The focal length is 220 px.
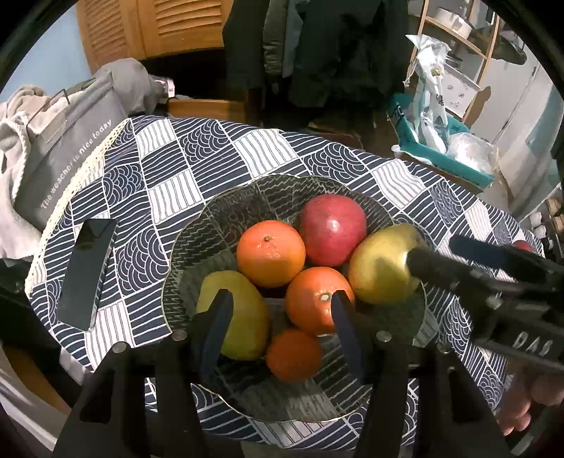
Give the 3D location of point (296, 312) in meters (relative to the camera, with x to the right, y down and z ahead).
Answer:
(0.014, 0.061, 0.169)

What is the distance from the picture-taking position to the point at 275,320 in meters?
0.20

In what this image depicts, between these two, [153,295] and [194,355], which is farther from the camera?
[153,295]

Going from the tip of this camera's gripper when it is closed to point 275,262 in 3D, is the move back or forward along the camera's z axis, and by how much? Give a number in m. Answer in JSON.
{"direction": "forward", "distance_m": 0.058}

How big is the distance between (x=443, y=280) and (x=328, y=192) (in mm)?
175

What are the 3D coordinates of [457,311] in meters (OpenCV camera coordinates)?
(0.241, 0.101, 0.208)

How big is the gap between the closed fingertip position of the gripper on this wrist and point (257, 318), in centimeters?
4.9

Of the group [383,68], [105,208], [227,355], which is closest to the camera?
[227,355]

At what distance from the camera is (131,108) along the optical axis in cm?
45.9

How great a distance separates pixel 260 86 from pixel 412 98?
0.44 metres

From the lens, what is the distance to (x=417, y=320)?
160 millimetres

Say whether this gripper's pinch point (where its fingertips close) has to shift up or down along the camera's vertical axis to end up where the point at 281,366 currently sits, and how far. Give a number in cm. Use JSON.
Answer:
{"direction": "down", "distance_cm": 6.9}

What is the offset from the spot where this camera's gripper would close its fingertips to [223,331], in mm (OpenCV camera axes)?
(-27, 11, -36)

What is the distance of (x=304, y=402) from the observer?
0.16 meters

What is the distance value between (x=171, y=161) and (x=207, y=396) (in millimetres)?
317

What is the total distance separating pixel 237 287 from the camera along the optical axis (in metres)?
0.17

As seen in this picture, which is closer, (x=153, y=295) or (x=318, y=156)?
(x=153, y=295)

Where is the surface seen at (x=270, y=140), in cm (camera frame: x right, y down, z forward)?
(-1.4, -14.3, 29.6)

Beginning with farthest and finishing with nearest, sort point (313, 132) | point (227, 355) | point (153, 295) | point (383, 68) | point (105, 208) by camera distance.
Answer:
point (313, 132) → point (383, 68) → point (105, 208) → point (153, 295) → point (227, 355)

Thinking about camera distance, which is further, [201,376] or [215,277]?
[215,277]

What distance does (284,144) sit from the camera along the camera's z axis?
29.9 cm

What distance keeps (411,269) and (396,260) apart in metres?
0.04

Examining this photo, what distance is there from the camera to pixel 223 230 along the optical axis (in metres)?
0.25

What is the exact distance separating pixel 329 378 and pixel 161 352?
17.5cm

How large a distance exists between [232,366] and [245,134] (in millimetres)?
304

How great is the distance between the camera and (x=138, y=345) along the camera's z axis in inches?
6.76

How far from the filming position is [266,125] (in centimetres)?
76.1
